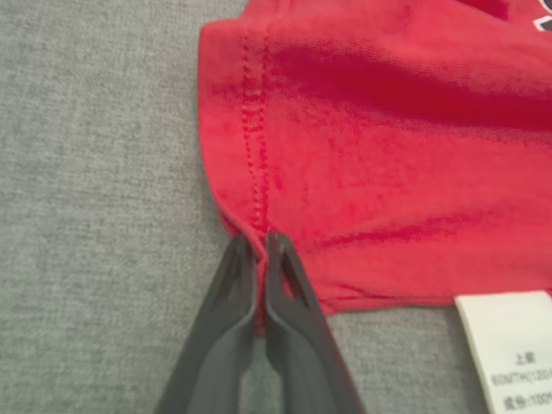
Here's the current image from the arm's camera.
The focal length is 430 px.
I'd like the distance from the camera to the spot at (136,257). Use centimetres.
9.3 centimetres
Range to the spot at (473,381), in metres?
0.102 metres
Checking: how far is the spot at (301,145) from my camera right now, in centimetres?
11.6 centimetres
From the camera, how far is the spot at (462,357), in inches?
4.1 inches
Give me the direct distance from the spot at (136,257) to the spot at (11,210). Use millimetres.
30 millimetres
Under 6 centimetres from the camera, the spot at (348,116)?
no
